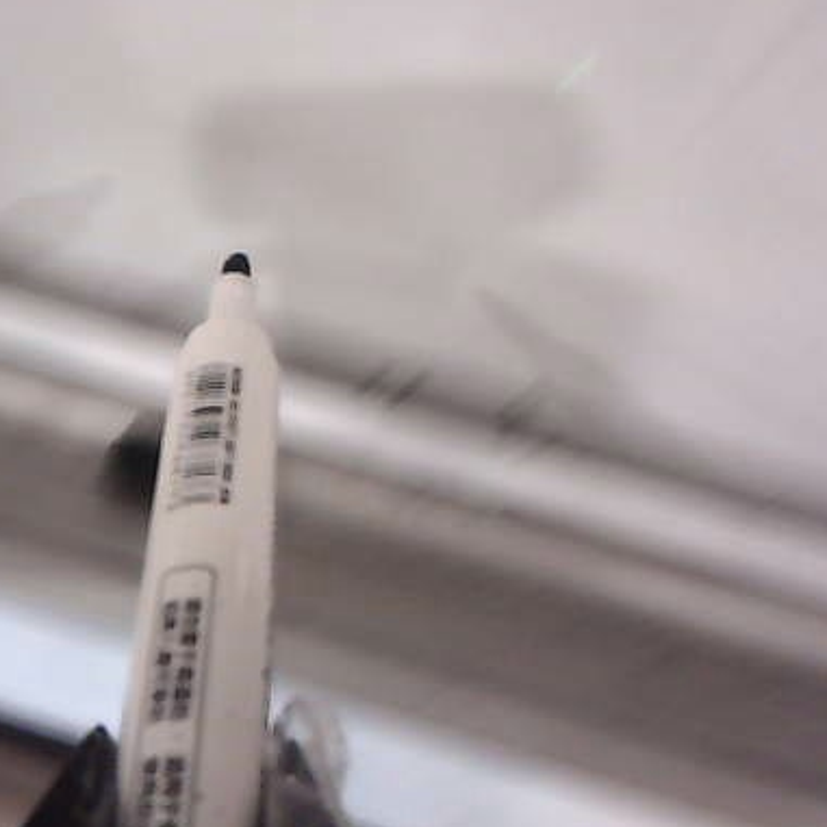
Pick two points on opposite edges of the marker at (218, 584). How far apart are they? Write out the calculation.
Real size: about 1.4 cm
Edges: (143, 578), (271, 589)
Apparent size = sqrt((271 - 143)^2 + (589 - 578)^2) = 128 px
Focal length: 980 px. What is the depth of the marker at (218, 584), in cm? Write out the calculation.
Distance = focal length * real size / apparent size = 980 * 1.4 / 128 = 10.7 cm
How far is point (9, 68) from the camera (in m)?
0.223
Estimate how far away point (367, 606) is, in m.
0.242
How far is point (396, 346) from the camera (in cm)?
25.1
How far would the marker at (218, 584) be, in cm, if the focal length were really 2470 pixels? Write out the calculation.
Distance = focal length * real size / apparent size = 2470 * 1.4 / 128 = 27.0 cm
